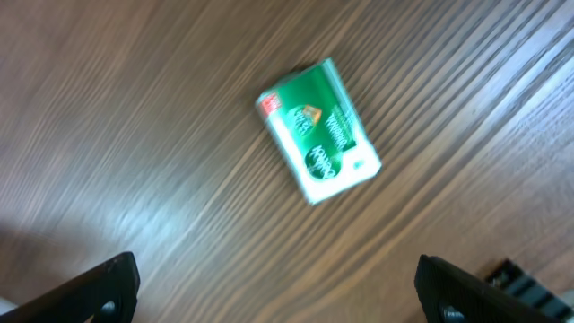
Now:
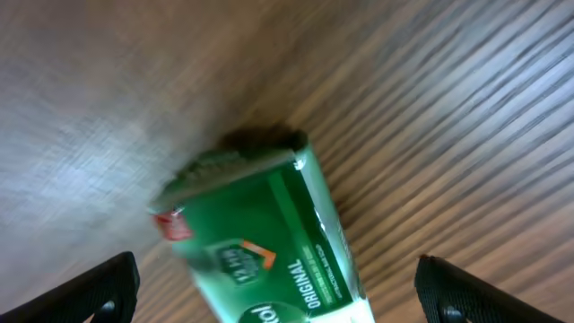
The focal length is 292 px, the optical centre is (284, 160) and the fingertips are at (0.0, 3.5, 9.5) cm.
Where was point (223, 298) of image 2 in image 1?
[297, 144]
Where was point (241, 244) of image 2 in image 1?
[305, 107]
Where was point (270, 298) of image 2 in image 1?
[320, 140]
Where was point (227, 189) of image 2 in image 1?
[297, 79]
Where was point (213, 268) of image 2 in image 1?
[290, 125]
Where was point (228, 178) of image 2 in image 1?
[296, 75]
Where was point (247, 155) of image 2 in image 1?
[302, 69]
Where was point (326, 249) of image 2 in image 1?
[345, 108]
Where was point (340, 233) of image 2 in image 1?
[352, 105]
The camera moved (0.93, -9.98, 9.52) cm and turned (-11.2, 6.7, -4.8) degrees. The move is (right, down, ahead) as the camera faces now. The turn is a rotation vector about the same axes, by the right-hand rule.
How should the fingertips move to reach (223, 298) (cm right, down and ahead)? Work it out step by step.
Same point in image 1: (297, 144)
Lens distortion: small
Without the rotation = (297, 144) rotated by (11.2, -6.7, 4.8) degrees = (266, 85)
Disparity in y = 85 − 298 = -213 px
Pixels from centre = 85 − 160 = -75 px
Depth = (focal length × move down − pixels from centre × move ahead) / disparity = (292 × (-9.98) − (-75) × 9.52) / (-213) = (-2914.16 − (-714)) / (-213) = -2200.16 / (-213) = 10.3 cm
Right of the camera = (x − centre x) × depth / focal length = (223 − 284) × 10.3 / 292 = -2.2 cm
Down from the camera = (y − centre y) × depth / focal length = (298 − 160) × 10.3 / 292 = 4.9 cm
Offset = (right, down, depth) − fingertips = (-2.2, 4.9, 10.3) − (0.0, 3.5, 9.5) = (-2.2, 1.4, 0.8) cm
Between the fingers? maybe
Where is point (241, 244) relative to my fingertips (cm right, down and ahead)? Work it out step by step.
Same point in image 1: (305, 107)
Lens distortion: small
Without the rotation = (305, 107) rotated by (11.2, -6.7, 4.8) degrees = (278, 46)
Disparity in y = 46 − 244 = -198 px
Pixels from centre = 46 − 160 = -114 px
Depth = (focal length × move down − pixels from centre × move ahead) / disparity = (292 × (-9.98) − (-114) × 9.52) / (-198) = (-2914.16 − (-1085.28)) / (-198) = -1828.88 / (-198) = 9.2 cm
Right of the camera = (x − centre x) × depth / focal length = (241 − 284) × 9.2 / 292 = -1.4 cm
Down from the camera = (y − centre y) × depth / focal length = (244 − 160) × 9.2 / 292 = 2.6 cm
Offset = (right, down, depth) − fingertips = (-1.4, 2.6, 9.2) − (0.0, 3.5, 9.5) = (-1.4, -0.9, -0.3) cm
Between the fingers? yes
